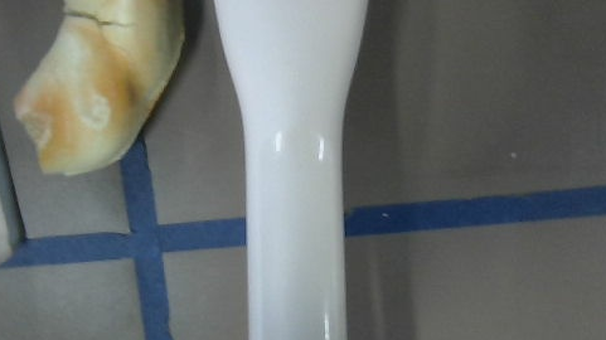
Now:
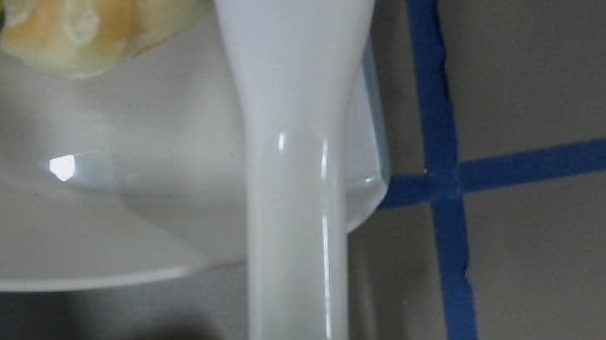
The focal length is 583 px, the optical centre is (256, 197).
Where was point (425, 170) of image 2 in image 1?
[129, 230]
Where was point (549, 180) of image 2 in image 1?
[238, 247]
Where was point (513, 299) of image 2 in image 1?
out of view
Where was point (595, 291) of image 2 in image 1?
out of view
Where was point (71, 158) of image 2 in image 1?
out of view
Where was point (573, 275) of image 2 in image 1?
hidden
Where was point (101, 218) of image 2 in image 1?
out of view
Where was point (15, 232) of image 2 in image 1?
out of view
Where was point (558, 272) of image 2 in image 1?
hidden
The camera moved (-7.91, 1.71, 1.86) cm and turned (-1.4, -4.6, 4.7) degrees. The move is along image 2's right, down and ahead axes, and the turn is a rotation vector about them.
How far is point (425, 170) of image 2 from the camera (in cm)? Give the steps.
In image 1: (129, 230)
Lens distortion: small
With the camera's turn undone = (129, 230) rotated by (1.4, 4.6, -4.7) degrees = (180, 224)
Parallax in x = 180 - 425 = -245 px
Pixels from centre = 180 - 256 = -76 px
Depth = (focal length * move right - pixels from centre * move ahead) / parallax = (583 * (-7.91) - (-76) * 1.86) / (-245) = (-4611.53 - (-141.36)) / (-245) = -4470.17 / (-245) = 18.2 cm
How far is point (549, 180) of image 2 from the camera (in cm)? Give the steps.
In image 1: (238, 247)
Lens distortion: small
With the camera's turn undone = (238, 247) rotated by (1.4, 4.6, -4.7) degrees = (288, 232)
Parallax in x = 288 - 549 = -261 px
Pixels from centre = 288 - 256 = 32 px
Depth = (focal length * move right - pixels from centre * move ahead) / parallax = (583 * (-7.91) - 32 * 1.86) / (-261) = (-4611.53 - 59.52) / (-261) = -4671.05 / (-261) = 17.9 cm
